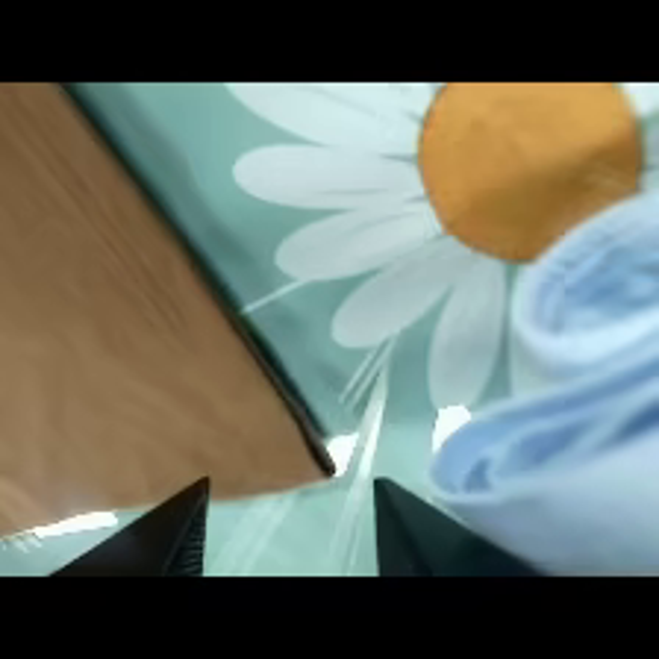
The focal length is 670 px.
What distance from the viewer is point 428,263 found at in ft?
0.52

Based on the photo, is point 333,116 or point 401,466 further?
point 401,466

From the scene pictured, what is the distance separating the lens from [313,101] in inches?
5.77

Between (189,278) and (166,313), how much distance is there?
0.02 metres

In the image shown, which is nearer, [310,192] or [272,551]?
[310,192]

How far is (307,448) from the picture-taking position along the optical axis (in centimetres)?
22.1

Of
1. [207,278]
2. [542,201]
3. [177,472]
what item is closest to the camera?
[542,201]

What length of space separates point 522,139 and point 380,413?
0.09 m

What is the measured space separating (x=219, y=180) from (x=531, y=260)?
3.07 inches

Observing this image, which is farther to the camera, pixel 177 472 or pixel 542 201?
pixel 177 472

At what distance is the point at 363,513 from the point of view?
229 millimetres

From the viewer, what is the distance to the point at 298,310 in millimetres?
186

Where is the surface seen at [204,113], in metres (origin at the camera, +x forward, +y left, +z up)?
(0.161, 0.019, 0.060)

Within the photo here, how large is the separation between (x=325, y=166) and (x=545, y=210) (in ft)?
0.16

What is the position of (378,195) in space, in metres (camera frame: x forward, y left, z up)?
(0.153, -0.021, 0.039)

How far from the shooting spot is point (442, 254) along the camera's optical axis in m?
0.15

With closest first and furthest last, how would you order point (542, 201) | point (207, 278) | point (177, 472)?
point (542, 201), point (207, 278), point (177, 472)

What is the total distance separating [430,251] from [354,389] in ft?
0.17

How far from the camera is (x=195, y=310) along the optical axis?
0.20 meters

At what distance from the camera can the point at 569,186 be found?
0.13 meters

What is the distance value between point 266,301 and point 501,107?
0.08 meters

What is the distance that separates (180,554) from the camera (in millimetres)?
158

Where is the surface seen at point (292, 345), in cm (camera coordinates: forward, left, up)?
(19.6, -0.2, 0.6)
